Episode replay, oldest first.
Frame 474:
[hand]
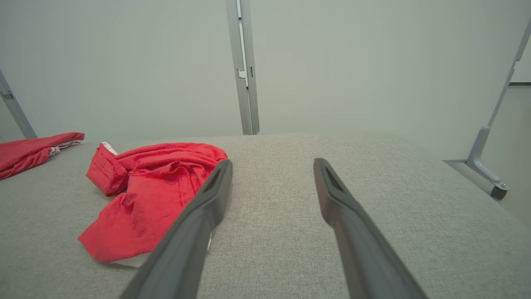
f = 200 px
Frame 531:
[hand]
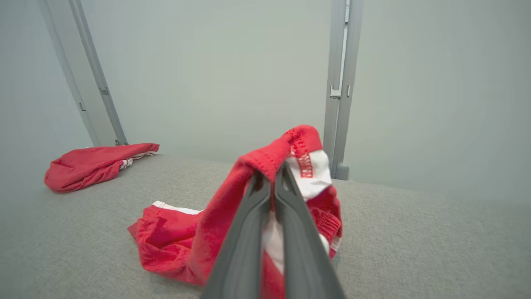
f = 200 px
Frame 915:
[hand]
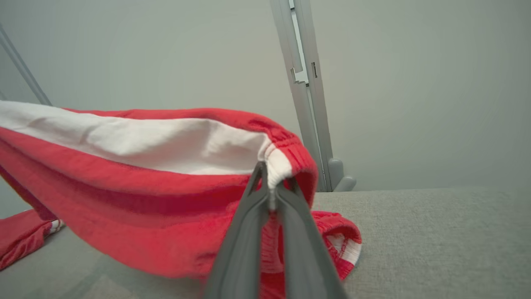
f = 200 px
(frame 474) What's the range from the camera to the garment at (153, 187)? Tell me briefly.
Close to 27.7 centimetres.
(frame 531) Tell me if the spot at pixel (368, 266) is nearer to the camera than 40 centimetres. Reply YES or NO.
YES
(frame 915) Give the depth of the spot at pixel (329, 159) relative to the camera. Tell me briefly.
Maybe 56.9 centimetres.
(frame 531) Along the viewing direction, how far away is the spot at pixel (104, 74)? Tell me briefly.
Its depth is about 89.2 centimetres.
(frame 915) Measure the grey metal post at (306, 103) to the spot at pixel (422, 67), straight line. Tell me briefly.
That's roughly 24.5 centimetres.
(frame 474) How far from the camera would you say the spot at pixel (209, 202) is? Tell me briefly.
Estimated at 8.1 centimetres.
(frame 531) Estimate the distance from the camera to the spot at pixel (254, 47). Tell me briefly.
That's 63.8 centimetres.
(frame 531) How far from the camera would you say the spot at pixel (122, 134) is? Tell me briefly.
It's 100.2 centimetres away.
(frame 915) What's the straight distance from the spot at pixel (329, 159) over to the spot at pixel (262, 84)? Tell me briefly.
Looks like 27.3 centimetres.
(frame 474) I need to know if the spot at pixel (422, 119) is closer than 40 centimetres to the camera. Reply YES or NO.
NO
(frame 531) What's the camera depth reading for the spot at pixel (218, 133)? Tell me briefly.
That's 81.6 centimetres.
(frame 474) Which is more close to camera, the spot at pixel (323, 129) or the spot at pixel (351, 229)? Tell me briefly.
The spot at pixel (351, 229) is nearer.
